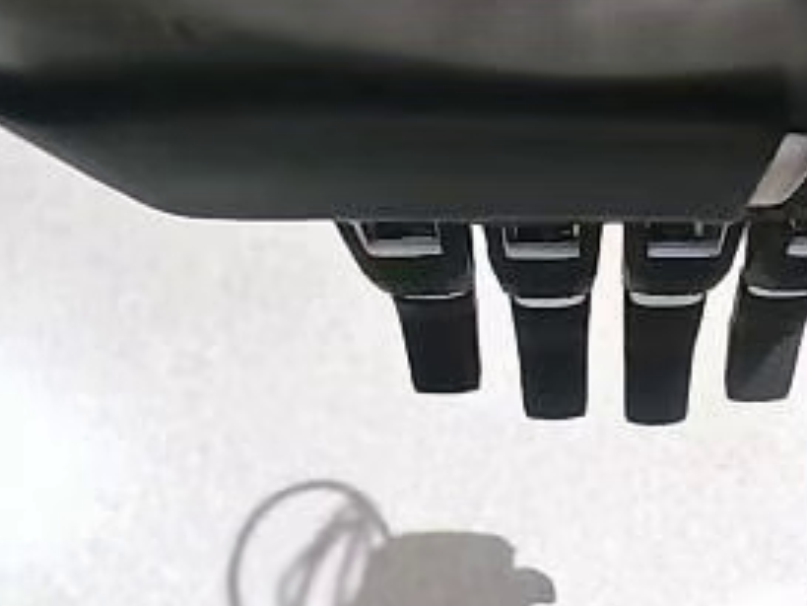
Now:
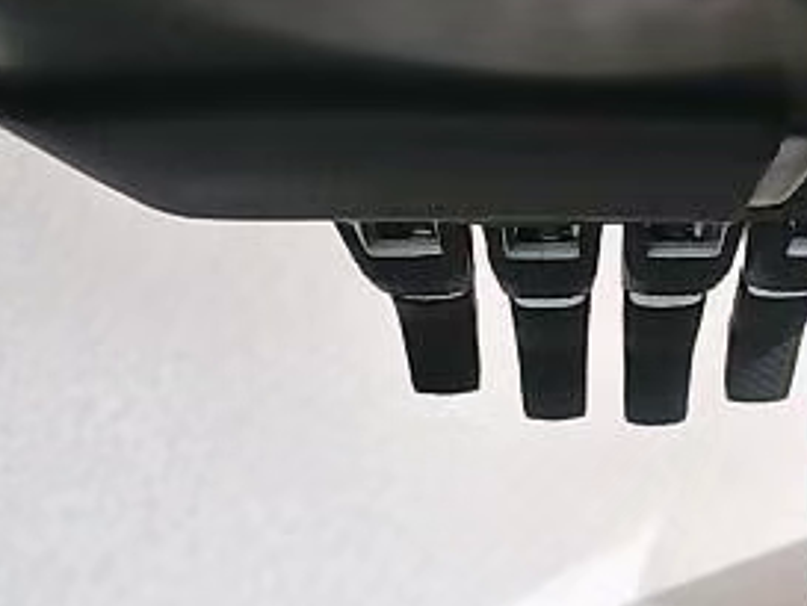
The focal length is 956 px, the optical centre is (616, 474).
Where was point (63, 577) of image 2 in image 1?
[488, 433]
